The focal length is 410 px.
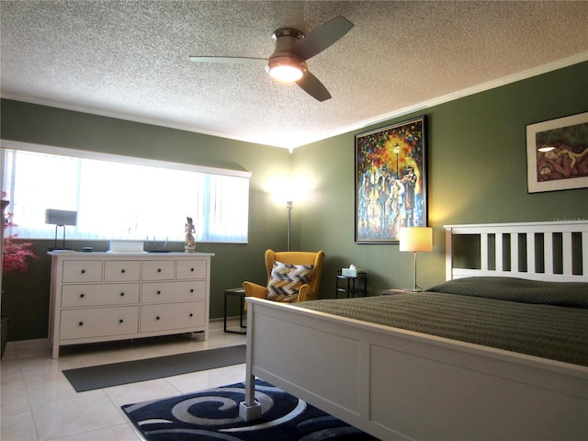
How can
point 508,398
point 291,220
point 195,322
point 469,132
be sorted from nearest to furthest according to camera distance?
point 508,398, point 469,132, point 195,322, point 291,220

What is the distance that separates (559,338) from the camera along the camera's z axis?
1436 mm

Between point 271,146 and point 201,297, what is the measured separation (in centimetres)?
229

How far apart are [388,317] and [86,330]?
299 centimetres

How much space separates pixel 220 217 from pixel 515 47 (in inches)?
140

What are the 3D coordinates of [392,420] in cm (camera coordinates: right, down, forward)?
(37, 75, 154)

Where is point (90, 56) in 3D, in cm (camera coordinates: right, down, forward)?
(-151, -122, 306)

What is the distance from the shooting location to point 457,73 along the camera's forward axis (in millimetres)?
3311

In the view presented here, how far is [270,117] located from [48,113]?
223 centimetres

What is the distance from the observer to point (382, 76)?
3.39m

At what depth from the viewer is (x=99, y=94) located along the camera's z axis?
12.6 feet

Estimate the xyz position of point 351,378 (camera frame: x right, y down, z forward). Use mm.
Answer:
(241, 666, 1731)

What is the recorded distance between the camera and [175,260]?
13.9 ft

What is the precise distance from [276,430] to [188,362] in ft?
4.95

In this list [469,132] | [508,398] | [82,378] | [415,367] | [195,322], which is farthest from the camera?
[195,322]

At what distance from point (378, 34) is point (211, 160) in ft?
9.45

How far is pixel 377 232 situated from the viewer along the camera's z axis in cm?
443

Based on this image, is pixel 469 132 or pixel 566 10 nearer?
pixel 566 10

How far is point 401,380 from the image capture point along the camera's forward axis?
1523mm

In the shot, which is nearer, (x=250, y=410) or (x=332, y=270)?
(x=250, y=410)

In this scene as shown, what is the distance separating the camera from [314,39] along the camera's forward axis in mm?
2262

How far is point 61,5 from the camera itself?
95.1 inches

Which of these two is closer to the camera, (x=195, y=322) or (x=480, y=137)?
(x=480, y=137)
